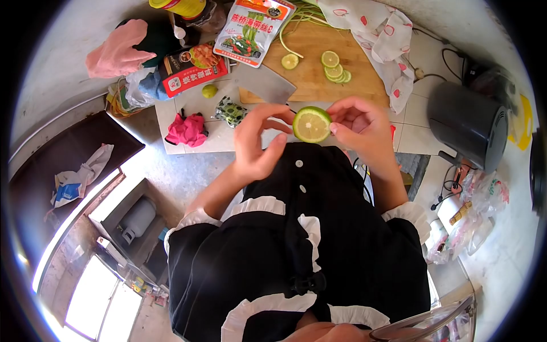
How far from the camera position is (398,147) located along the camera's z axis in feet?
1.788

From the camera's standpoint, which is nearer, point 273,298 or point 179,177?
point 273,298

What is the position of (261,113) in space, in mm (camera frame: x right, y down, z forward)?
(-20, -71, 198)

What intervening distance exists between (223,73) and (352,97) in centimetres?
40.7

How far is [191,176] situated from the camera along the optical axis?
5.681 feet

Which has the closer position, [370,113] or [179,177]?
[370,113]

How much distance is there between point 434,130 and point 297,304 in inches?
28.70

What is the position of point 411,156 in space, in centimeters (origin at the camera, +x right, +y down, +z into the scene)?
(70.0, -8.6, 72.0)

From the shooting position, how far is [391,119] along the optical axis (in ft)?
1.616

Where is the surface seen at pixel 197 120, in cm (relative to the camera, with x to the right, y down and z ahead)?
(-25.9, -16.6, 49.9)

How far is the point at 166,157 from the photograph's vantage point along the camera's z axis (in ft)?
5.094

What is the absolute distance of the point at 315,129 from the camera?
214 mm

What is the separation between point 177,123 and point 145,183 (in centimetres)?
188.0

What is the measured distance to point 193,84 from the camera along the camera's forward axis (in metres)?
0.402

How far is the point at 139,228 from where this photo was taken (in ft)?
5.500

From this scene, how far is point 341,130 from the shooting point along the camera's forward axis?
19.2cm

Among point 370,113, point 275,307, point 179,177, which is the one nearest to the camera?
point 275,307

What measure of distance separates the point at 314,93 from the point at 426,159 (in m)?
0.609

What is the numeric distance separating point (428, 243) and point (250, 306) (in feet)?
3.941

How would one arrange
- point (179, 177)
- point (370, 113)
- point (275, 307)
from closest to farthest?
1. point (275, 307)
2. point (370, 113)
3. point (179, 177)

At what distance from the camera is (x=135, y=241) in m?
1.715

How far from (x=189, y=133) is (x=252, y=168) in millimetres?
386
